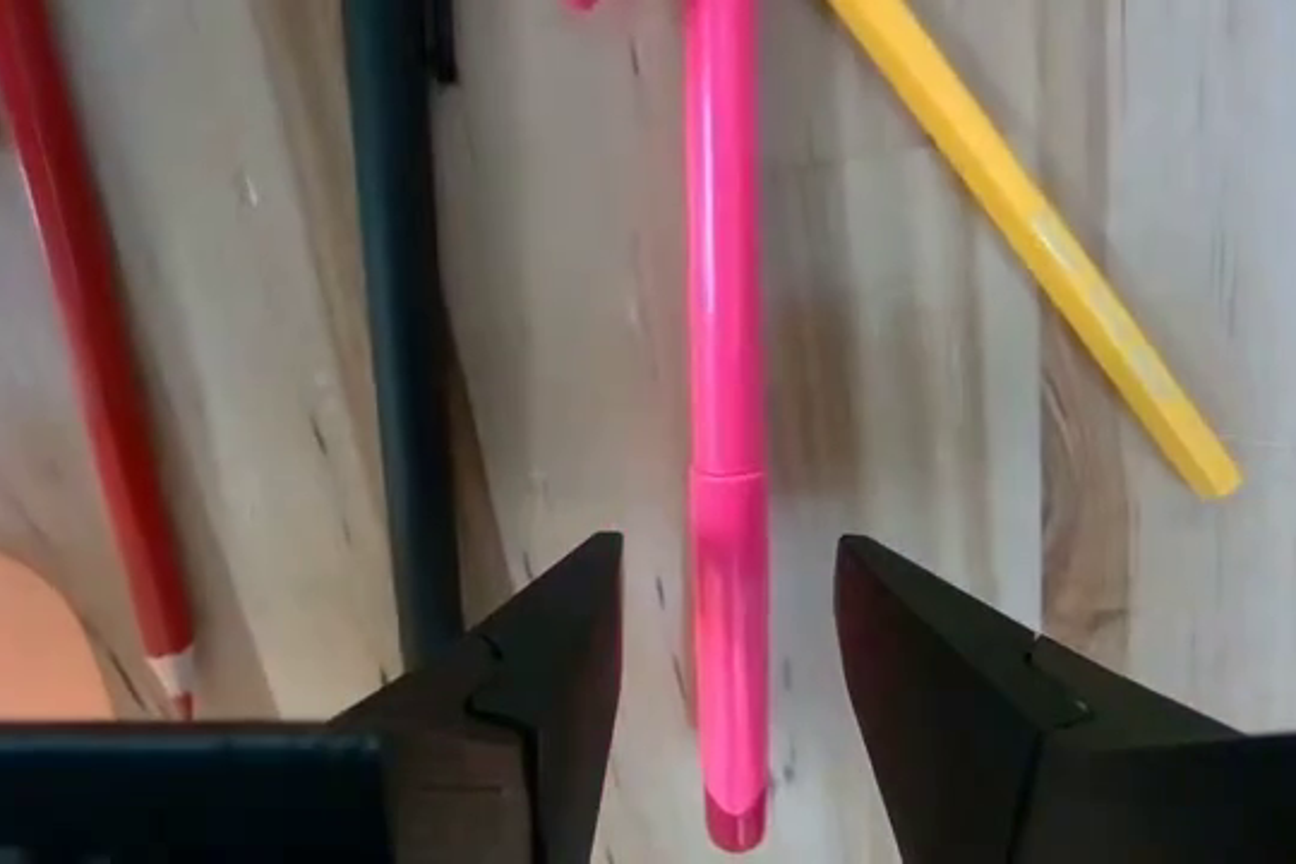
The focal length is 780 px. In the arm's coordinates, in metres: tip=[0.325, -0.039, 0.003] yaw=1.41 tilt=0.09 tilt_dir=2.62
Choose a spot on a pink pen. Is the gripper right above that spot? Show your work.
Pink pen: pixel (728, 409)
Spot straight below the gripper: (742, 566)
Offset right in the picture ≈ -0.003 m
Offset up in the picture ≈ 0.023 m
Picture right, in the arm's axes = (cos(yaw), sin(yaw)) = (cos(1.41), sin(1.41)) = (0.160, 0.987)
Picture up, in the arm's axes = (-sin(yaw), cos(yaw)) = (-0.987, 0.160)
Move = offset right · picture right + offset up · picture up = -0.003 · (0.160, 0.987) + 0.023 · (-0.987, 0.160) = (-0.023, 0.001) m
Goal = tip + move = (0.325, -0.039) + (-0.023, 0.001) = (0.302, -0.038) m
Length of the move = √((-0.023)² + 0.001²) = 0.023 m
Lined up (within 0.02 m)? 0.023 ≥ 0.02, so no
